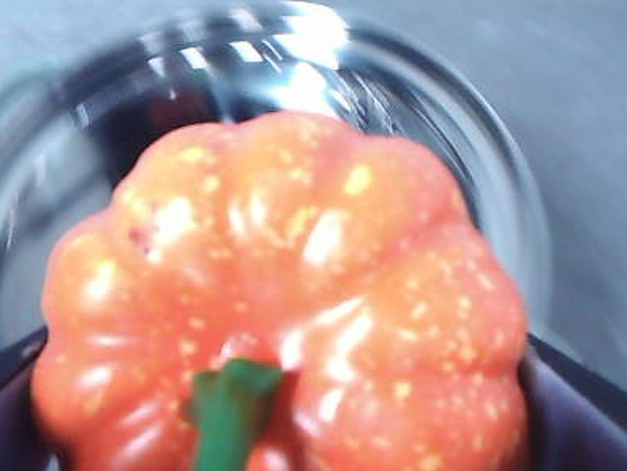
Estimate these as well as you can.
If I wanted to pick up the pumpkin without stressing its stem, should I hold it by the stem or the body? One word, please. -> Body
What's the depth of the point at [116, 127] in this frame? -> 339 millimetres
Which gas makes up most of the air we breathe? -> Nitrogen
I want to know how far point [195, 332] is from the camera. -> 105 millimetres
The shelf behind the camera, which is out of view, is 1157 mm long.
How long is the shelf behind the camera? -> The shelf is 1157 mm long.
How much more depth does point [533, 212] have than point [247, 435]? -> 180 millimetres
i need the depth for point [274, 203] -> 104 millimetres
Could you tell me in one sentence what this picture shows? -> A shiny orange pumpkin with yellow speckles and a green stem is seen close up, in front of a round, glossy, reflective object on a grey surface.
